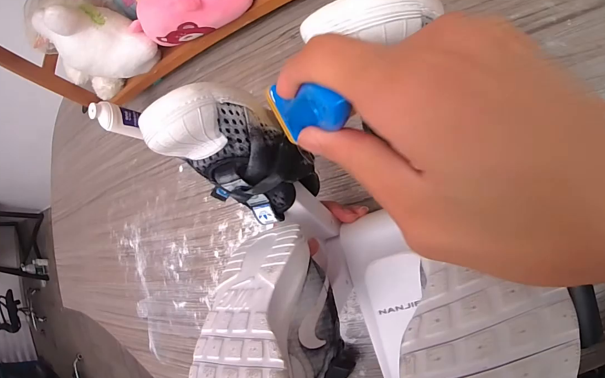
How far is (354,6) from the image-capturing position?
0.131 m

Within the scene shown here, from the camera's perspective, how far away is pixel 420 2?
0.436ft

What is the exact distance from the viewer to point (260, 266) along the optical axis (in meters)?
0.227

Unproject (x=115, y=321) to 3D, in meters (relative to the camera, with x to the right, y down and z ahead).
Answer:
(-0.418, 0.306, 0.631)

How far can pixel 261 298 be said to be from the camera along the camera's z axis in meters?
0.206

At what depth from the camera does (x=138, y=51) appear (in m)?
0.424

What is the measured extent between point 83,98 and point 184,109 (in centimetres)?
49.3

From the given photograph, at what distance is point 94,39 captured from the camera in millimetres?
390

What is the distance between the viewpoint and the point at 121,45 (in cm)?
40.6

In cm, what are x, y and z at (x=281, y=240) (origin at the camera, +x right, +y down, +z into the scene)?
(-1.5, 3.7, 23.9)

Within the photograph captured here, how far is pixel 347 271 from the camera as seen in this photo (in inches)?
11.86

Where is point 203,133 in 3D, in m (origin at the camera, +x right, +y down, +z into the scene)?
(-0.060, -0.031, 0.196)

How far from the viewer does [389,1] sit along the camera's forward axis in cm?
12.7
